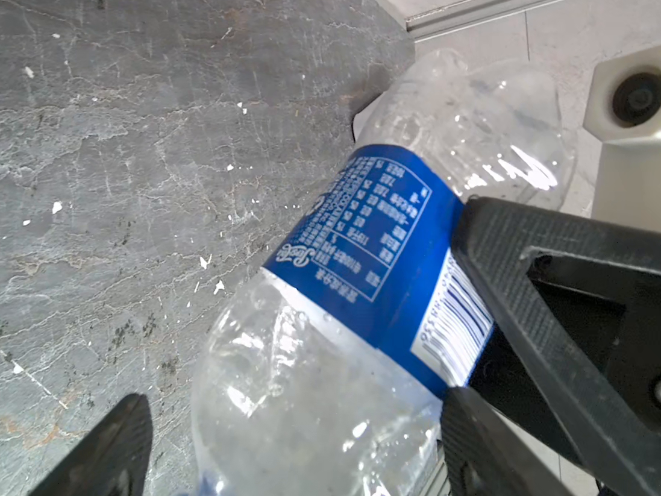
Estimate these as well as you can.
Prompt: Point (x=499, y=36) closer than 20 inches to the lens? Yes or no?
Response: No.

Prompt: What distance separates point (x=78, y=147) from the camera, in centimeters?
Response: Approx. 21.9 centimeters.

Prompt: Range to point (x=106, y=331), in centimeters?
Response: Approx. 24.1 centimeters.

